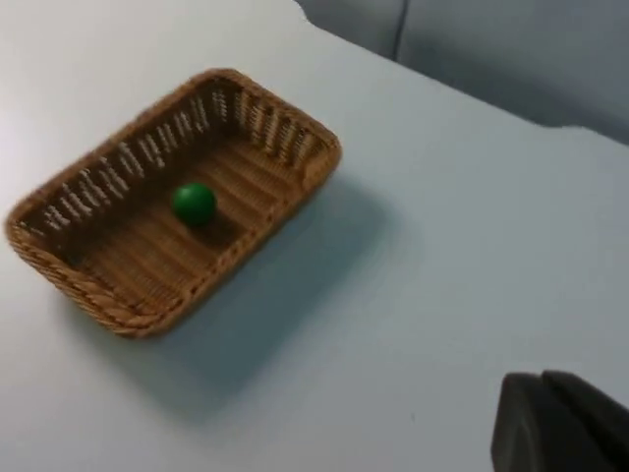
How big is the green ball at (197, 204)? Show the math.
Actual size ≈ 4.3 cm
Edge pixels: (172, 204), (215, 204)
Size in pixels = 215 - 172 = 43 px
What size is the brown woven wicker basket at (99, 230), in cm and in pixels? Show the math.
Actual size ≈ 29.2 cm
Edge pixels: (64, 292), (284, 102)
Size in pixels = sqrt((284 - 64)^2 + (292 - 102)^2) = 291 px
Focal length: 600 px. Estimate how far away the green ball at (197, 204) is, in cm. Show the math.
Depth = focal length * actual size / size in pixels = 600 * 4.3 / 43 = 60.0 cm
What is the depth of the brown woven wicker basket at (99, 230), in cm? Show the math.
Depth = focal length * actual size / size in pixels = 600 * 29.2 / 291 = 60.2 cm
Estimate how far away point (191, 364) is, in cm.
54.7
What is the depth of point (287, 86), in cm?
74.8
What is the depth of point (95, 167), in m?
0.597
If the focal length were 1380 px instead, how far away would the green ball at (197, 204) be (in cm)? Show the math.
Depth = focal length * actual size / size in pixels = 1380 * 4.3 / 43 = 138.0 cm
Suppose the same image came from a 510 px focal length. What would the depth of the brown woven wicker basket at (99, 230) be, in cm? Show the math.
Depth = focal length * actual size / size in pixels = 510 * 29.2 / 291 = 51.2 cm
